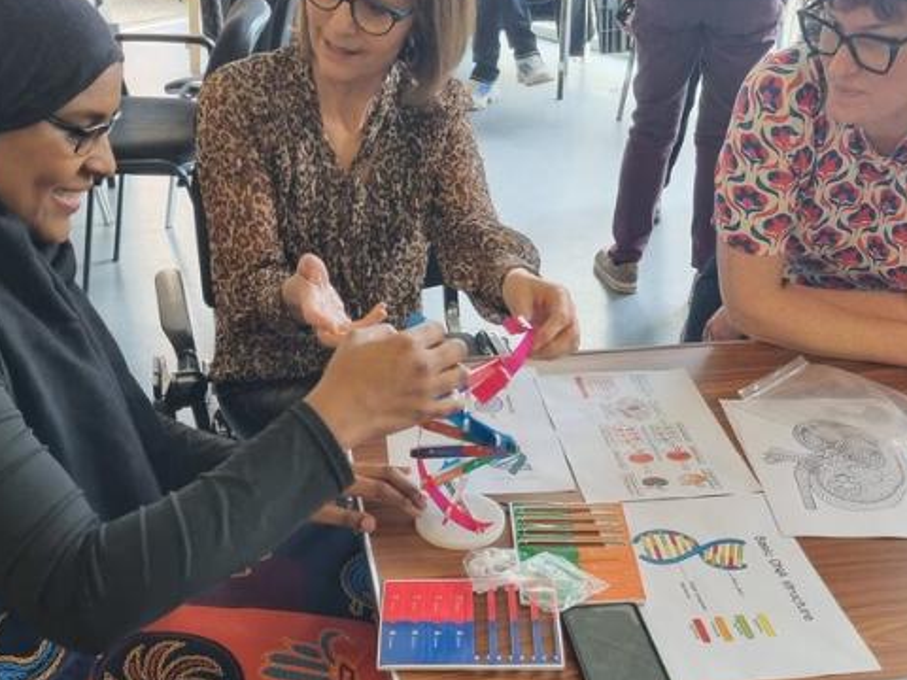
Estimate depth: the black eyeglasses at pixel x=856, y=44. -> Around 136.3 centimeters.
